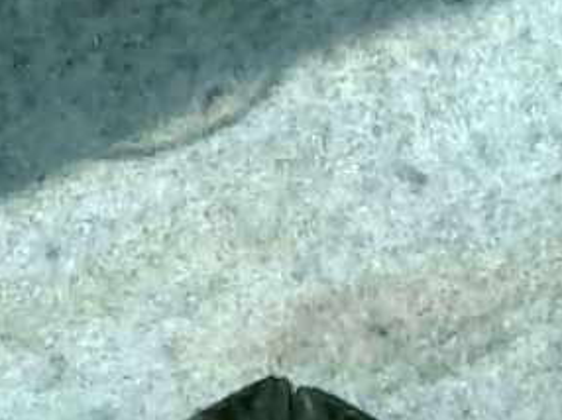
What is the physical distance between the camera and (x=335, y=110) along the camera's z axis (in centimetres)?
20.7

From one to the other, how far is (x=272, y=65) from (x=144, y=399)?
0.275 ft

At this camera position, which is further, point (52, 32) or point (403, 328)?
point (52, 32)

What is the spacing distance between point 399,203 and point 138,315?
64 millimetres

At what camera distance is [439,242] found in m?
0.189

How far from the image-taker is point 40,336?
0.208m

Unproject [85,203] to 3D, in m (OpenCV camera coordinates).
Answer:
(-0.047, -0.002, 0.217)

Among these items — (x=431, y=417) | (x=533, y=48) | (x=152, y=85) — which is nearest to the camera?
(x=431, y=417)

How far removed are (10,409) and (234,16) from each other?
0.352 feet

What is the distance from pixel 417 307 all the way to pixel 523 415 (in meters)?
0.031

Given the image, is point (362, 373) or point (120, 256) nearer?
point (362, 373)

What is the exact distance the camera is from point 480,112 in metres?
0.197

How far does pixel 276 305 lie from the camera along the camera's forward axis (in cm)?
19.5

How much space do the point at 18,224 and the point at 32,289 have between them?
0.058 ft

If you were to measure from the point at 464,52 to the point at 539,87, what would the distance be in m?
0.020

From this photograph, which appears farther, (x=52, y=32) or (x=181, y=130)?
(x=52, y=32)

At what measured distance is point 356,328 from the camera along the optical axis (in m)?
0.188

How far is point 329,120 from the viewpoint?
20.7 cm

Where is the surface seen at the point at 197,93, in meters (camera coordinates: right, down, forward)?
(-0.020, -0.028, 0.219)

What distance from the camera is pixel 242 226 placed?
204mm

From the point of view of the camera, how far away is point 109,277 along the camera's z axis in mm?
208

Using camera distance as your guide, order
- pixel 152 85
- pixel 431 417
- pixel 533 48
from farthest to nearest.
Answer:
pixel 152 85
pixel 533 48
pixel 431 417

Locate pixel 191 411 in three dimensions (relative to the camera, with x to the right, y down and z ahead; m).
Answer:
(-0.019, 0.044, 0.192)
